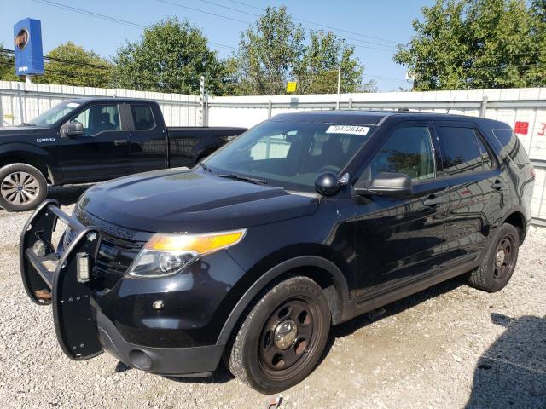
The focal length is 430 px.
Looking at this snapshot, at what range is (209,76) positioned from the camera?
36125 millimetres

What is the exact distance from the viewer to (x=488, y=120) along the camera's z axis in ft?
14.7

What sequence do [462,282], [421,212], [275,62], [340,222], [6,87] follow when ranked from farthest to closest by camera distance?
[275,62]
[6,87]
[462,282]
[421,212]
[340,222]

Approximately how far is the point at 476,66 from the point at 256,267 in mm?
22914

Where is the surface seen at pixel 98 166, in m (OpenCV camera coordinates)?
(-3.19, -0.69, 7.78)

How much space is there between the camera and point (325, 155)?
10.7ft

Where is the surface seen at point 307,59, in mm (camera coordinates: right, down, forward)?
(2456, -10339, 30250)

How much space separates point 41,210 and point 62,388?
1239 millimetres

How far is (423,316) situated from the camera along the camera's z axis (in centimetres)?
400

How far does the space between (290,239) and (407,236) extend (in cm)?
119

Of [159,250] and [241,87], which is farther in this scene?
[241,87]

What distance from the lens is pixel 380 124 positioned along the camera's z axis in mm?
3299

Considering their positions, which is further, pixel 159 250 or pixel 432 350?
pixel 432 350

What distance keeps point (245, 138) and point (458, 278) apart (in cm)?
303

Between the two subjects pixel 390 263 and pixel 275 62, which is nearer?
pixel 390 263

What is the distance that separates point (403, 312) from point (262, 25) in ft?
94.9

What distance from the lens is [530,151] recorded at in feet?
24.4

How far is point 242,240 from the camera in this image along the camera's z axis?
7.90 ft

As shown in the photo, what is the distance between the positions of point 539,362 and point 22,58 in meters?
16.0

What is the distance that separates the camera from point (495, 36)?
822 inches

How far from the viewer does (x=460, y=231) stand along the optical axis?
384 centimetres

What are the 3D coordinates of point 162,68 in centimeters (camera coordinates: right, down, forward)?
(-909, -1120, 3503)

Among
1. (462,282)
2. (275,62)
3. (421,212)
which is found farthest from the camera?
(275,62)
